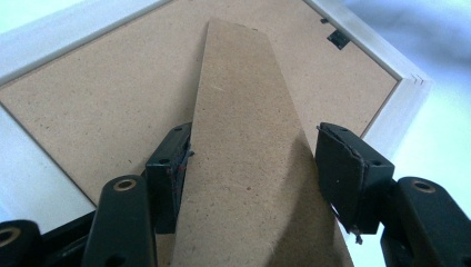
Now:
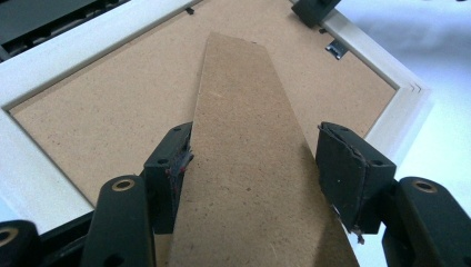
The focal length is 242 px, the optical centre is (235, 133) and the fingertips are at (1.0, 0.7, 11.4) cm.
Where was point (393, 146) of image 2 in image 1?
[398, 136]
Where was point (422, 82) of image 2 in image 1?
[424, 74]
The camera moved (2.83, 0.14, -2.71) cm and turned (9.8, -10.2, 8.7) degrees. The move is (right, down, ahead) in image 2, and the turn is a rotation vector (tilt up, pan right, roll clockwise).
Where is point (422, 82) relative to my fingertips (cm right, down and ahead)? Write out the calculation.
Same point in image 1: (424, 74)
Lens distortion: small
With the camera's turn undone = (424, 74) rotated by (-9.8, 10.2, -8.7) degrees = (485, 75)
Parallax in x = 485 − 422 = 63 px
Pixels from centre = 485 − 235 = 250 px
Depth = (focal length × move right − pixels from centre × move ahead) / parallax = (242 × 2.83 − 250 × (-2.71)) / 63 = (684.86 − (-677.5)) / 63 = 1362.36 / 63 = 21.6 cm
Right of the camera ≈ 16.9 cm
Down from the camera ≈ -4.6 cm
Offset = (right, down, depth) − fingertips = (16.9, -4.6, 21.6) − (1.0, 0.7, 11.4) = (15.9, -5.3, 10.2) cm
Between the fingers? no
